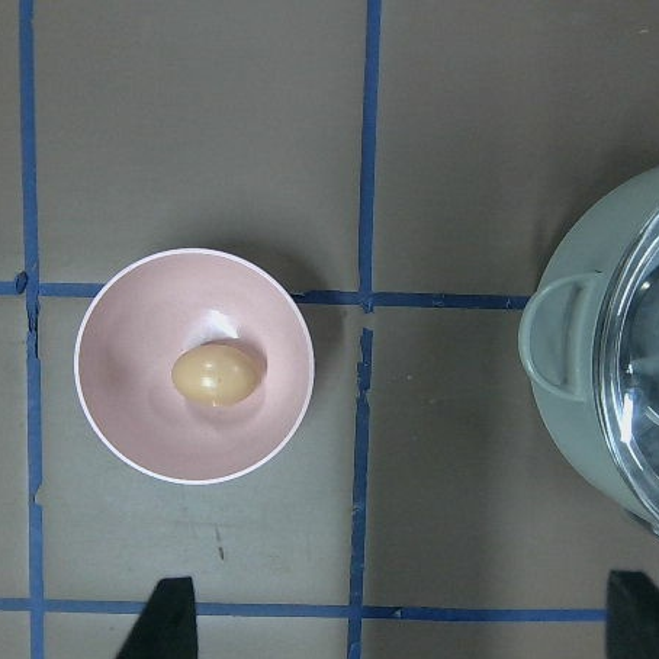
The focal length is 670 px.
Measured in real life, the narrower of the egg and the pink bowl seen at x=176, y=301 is the egg.
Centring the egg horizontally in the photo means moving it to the right.
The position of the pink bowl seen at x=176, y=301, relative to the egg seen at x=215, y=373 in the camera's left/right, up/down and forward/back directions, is 0.031 m to the left, 0.050 m up and 0.022 m forward.
